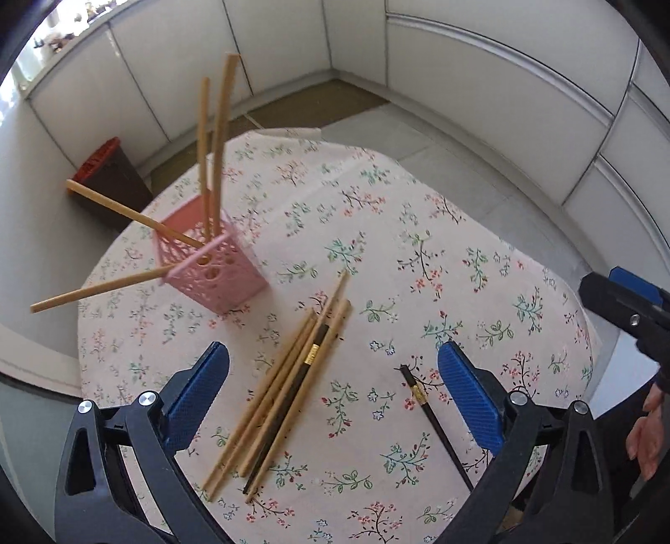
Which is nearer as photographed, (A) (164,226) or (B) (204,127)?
(B) (204,127)

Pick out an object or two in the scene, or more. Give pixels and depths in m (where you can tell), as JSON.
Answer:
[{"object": "red lid", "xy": [100, 157]}, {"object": "pink perforated holder", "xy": [214, 272], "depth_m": 0.204}, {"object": "floral cloth", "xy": [419, 260], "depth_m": 0.264}]

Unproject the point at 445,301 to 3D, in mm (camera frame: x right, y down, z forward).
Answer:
(110, 28, 241)

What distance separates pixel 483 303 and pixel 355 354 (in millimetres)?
141

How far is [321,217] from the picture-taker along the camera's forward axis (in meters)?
0.302

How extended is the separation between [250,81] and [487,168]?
3.177ft

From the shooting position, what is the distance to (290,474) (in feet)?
0.597

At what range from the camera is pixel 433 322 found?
0.234 meters

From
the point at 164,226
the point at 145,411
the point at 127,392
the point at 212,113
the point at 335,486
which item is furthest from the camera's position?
the point at 212,113

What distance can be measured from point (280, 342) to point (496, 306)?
0.225 metres

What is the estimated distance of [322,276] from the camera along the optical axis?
0.268m

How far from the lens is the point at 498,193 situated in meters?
0.617

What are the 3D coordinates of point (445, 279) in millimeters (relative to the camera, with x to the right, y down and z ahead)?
(115, 6, 251)

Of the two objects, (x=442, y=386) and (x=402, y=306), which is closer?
(x=442, y=386)

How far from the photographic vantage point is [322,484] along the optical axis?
17.6 centimetres

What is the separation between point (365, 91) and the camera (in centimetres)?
93.1

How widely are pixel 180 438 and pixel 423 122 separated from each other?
1.022 metres

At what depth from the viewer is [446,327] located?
23.0 cm
